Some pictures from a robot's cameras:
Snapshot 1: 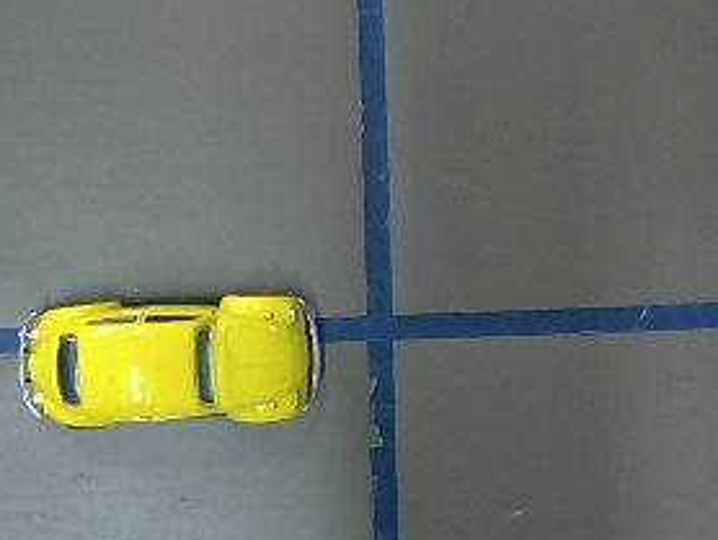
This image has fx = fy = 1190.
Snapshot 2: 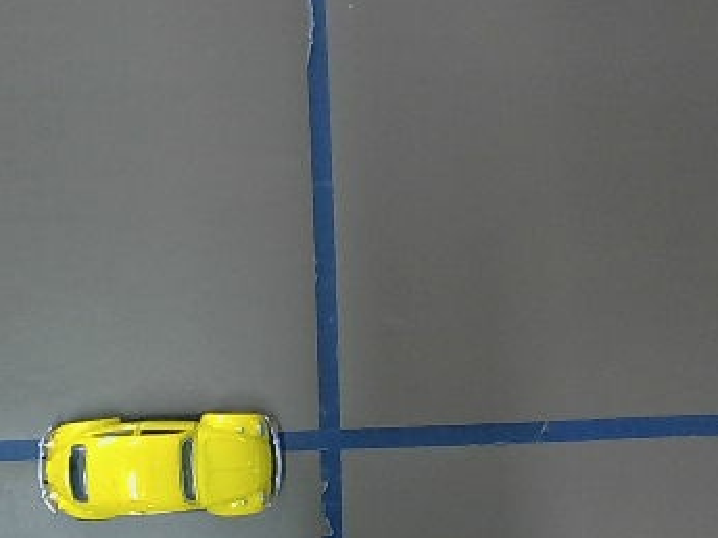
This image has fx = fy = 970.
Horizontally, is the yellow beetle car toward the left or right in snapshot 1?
Left.
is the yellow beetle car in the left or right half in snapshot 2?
Left.
